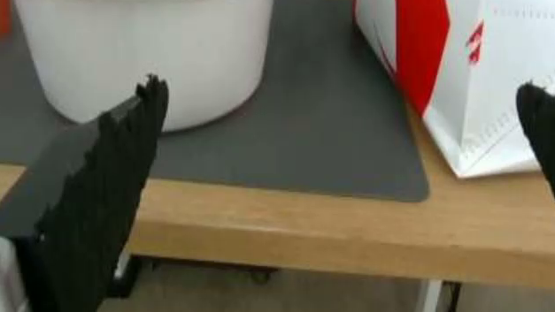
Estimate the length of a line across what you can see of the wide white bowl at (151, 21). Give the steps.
True span ≈ 18.2 cm
Edges: (14, 7), (268, 33)
Apparent span = √((268 − 14)² + (33 − 7)²) = 255 px
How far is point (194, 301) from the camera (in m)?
1.189
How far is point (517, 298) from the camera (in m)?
1.283
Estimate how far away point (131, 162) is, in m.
0.103
